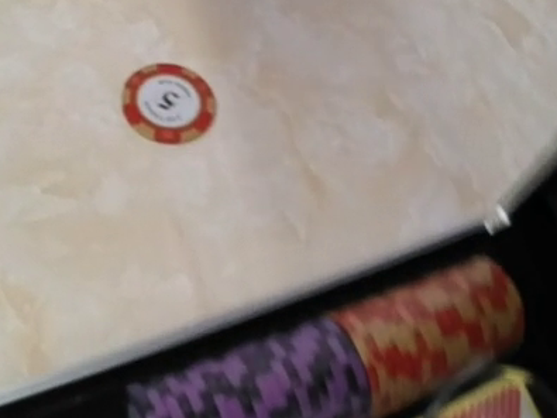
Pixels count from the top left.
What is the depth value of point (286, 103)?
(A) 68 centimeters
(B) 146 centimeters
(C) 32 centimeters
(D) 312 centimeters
C

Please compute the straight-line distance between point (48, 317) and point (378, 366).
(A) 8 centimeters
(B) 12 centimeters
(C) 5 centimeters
B

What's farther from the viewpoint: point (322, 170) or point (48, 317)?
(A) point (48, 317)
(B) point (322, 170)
B

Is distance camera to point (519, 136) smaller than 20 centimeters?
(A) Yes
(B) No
B

